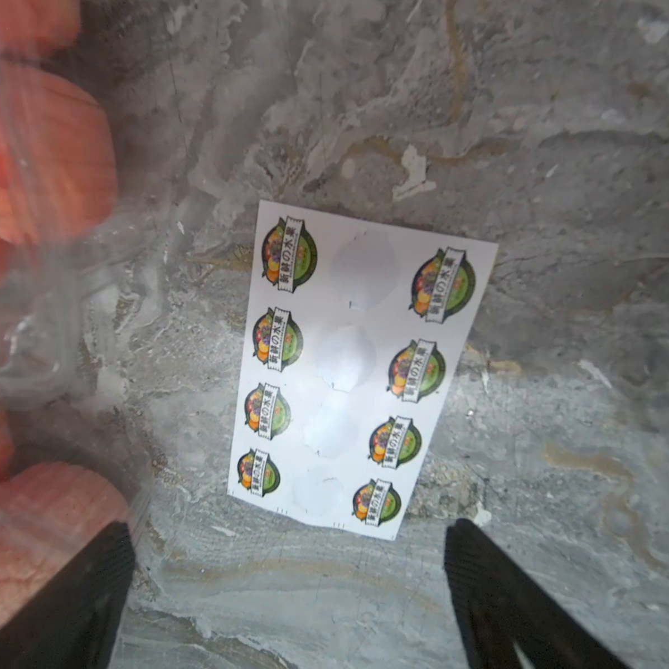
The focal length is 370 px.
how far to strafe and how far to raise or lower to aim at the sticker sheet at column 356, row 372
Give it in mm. Right: 22 mm, up: 15 mm
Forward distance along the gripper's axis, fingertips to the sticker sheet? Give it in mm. 52 mm
